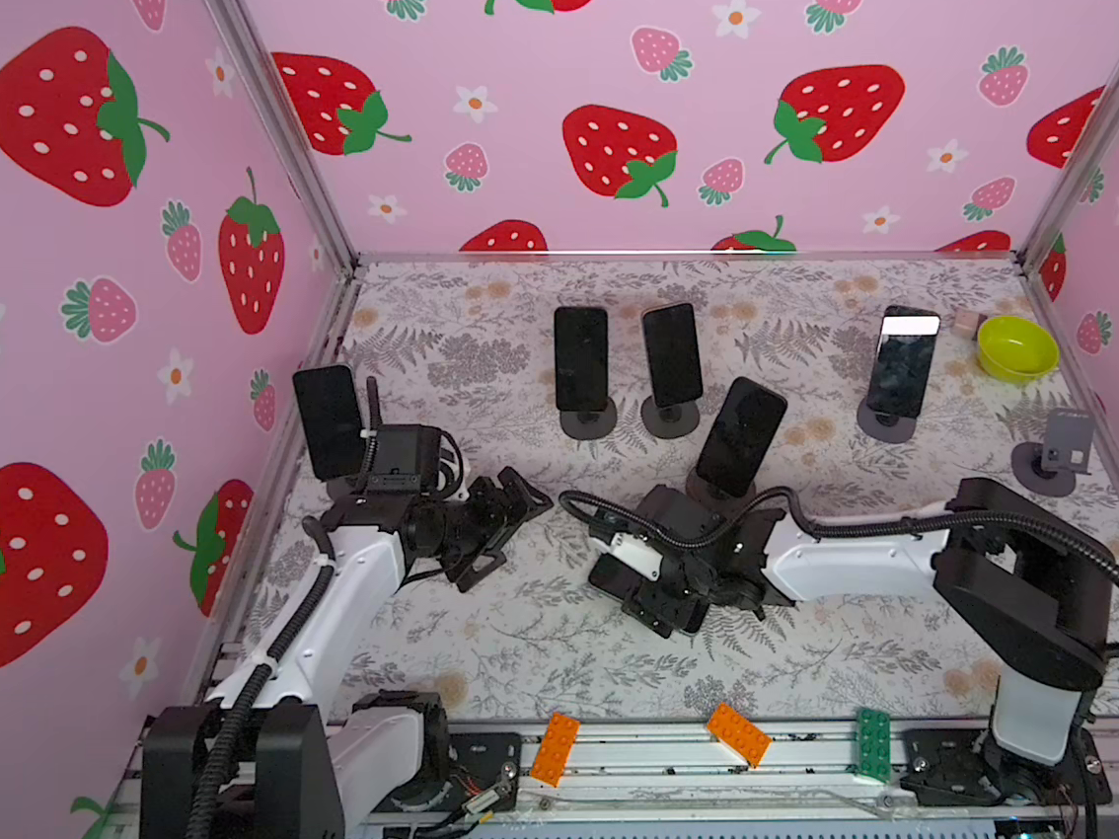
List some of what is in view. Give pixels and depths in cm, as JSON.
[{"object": "black phone", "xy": [906, 343], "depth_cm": 95.9}, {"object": "black phone on wooden stand", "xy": [734, 447], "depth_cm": 101.6}, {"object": "small pink white block", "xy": [965, 321], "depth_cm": 112.0}, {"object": "black phone", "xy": [582, 348], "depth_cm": 95.2}, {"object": "lime green plastic bowl", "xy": [1014, 348], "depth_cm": 110.4}, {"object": "green brick", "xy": [873, 727], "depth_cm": 76.8}]
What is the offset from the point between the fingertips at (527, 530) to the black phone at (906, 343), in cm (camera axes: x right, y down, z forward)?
48.6, -22.0, 10.5
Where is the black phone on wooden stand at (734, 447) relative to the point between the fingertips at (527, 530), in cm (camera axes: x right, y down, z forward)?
26.4, -7.1, 16.2
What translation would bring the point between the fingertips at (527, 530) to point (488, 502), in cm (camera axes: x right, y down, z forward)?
-2.5, -5.5, -8.9
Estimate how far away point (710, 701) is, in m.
0.800
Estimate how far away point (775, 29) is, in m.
0.971
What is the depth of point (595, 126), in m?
1.084
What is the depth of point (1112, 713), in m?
0.796
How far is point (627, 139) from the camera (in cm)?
109.0
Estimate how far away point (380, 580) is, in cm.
56.3
